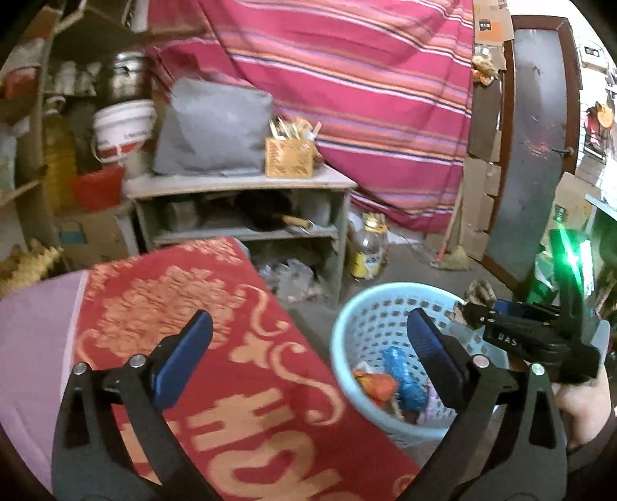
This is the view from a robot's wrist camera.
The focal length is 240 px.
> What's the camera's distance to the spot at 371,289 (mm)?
Estimated at 335 mm.
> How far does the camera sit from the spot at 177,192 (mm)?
That's 652 mm.
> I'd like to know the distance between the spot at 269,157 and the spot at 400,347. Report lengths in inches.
Just about 25.4 in.
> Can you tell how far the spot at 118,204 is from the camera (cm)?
Maybe 61.4 cm.
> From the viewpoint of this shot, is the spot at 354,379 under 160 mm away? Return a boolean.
false
